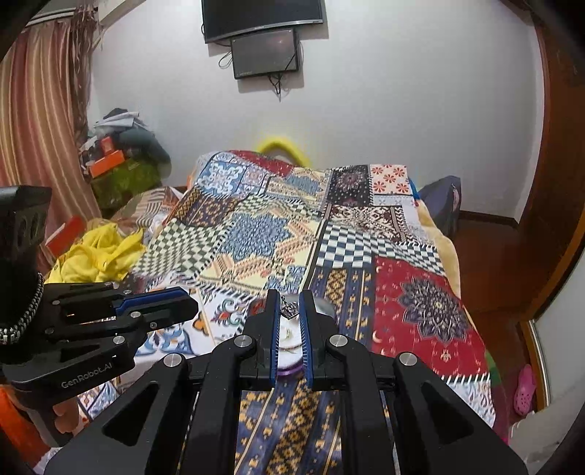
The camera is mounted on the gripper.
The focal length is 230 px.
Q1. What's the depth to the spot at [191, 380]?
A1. 6.1 cm

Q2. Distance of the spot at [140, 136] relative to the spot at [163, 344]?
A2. 167.0 cm

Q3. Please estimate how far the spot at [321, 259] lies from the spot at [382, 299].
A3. 11.3 cm

